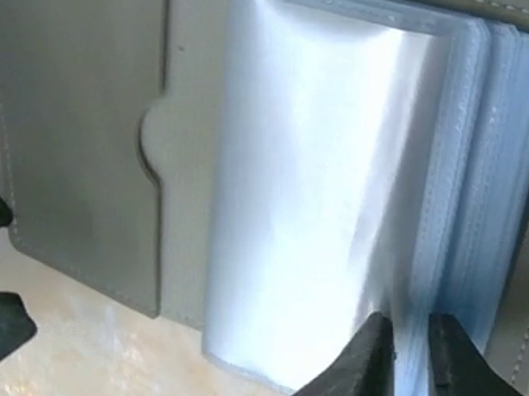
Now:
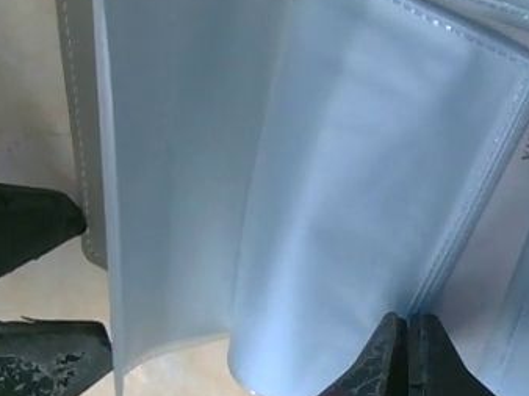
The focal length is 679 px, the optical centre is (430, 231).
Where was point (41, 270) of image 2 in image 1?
out of view
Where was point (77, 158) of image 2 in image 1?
[9, 133]
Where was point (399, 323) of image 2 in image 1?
moved
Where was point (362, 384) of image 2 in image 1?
on the gripper
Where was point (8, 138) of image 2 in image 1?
out of view
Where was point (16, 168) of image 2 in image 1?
out of view
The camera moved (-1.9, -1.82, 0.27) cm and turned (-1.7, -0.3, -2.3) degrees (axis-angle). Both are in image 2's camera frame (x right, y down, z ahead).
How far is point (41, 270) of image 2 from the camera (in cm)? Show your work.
Match in image 1: out of view, so can't triangulate
Depth by eye ≈ 21.0 cm
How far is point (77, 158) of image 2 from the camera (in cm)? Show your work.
Match in image 1: (9, 133)
Lens distortion: too large to triangulate
Depth by eye ≈ 18.8 cm
